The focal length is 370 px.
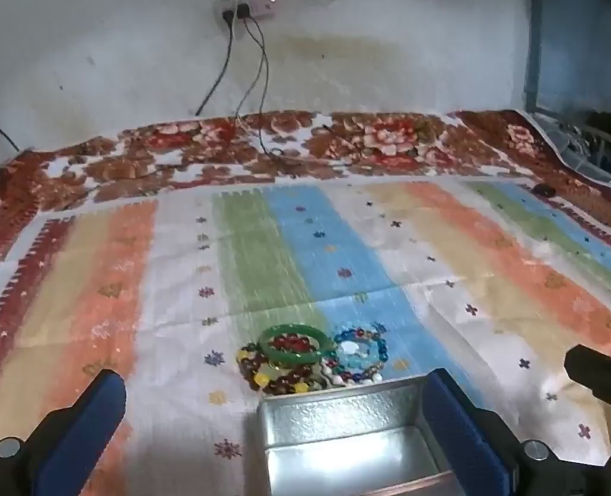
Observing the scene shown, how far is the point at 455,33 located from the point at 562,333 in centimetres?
121.8

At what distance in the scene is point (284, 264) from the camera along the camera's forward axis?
53.0cm

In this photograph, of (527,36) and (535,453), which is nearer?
(535,453)

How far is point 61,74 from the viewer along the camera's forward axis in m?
0.912

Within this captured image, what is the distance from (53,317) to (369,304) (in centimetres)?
42.4

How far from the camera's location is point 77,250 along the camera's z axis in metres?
0.549

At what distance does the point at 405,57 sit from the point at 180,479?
53.30 inches

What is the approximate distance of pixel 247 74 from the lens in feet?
3.552

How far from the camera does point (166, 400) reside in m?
0.307

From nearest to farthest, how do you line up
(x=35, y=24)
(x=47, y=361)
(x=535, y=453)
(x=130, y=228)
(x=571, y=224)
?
(x=535, y=453) < (x=47, y=361) < (x=130, y=228) < (x=571, y=224) < (x=35, y=24)

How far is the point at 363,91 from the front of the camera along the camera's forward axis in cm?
119.2

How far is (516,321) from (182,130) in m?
1.043

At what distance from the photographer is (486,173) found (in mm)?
1009

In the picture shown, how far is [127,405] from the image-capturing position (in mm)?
294

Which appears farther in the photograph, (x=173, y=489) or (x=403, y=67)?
(x=403, y=67)

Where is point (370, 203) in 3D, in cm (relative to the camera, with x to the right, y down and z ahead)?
(13.4, -9.2, 73.9)

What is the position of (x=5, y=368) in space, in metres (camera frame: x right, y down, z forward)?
(-0.355, 0.139, 0.307)

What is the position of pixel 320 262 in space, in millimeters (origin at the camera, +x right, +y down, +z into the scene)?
(21, 21, 534)

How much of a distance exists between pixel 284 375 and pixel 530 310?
0.359m

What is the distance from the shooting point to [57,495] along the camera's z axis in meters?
0.054

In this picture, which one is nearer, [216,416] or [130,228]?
[216,416]

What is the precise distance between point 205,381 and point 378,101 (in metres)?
1.162

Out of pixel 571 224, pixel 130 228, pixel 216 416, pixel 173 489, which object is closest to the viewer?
pixel 173 489
